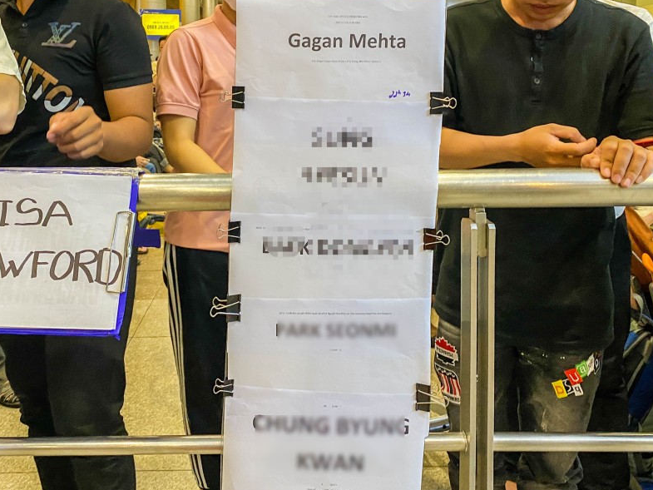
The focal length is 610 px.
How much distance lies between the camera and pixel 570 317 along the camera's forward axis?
1285 mm

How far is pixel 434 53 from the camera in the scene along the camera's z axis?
2.70 ft

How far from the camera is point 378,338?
2.93 ft

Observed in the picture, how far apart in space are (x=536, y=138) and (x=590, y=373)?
56 cm

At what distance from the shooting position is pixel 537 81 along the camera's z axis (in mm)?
1221

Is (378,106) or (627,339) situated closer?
(378,106)

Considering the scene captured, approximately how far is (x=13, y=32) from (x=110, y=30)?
23cm

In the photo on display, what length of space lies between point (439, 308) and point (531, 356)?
213 millimetres

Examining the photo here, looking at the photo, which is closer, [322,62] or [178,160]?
[322,62]

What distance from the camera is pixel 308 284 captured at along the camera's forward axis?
880mm

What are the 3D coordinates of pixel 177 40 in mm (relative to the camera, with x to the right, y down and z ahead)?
(-358, -492, 1446)

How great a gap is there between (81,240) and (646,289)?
1839 millimetres

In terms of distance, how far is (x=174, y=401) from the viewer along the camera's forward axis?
2674 mm

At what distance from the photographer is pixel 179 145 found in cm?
139

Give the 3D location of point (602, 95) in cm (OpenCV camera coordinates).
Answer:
(55, -30, 123)

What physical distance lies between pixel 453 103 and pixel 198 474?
4.18 feet

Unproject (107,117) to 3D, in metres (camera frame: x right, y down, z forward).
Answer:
(-0.50, -0.29, 1.39)

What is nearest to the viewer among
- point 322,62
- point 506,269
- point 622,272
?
point 322,62

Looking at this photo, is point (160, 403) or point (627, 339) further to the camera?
point (160, 403)

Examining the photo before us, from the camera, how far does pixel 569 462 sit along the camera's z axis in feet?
4.38

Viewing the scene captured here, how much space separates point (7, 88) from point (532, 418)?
1.26 m

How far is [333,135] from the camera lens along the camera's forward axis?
853 millimetres

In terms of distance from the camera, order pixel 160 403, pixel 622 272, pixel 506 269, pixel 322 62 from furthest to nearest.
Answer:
pixel 160 403 → pixel 622 272 → pixel 506 269 → pixel 322 62
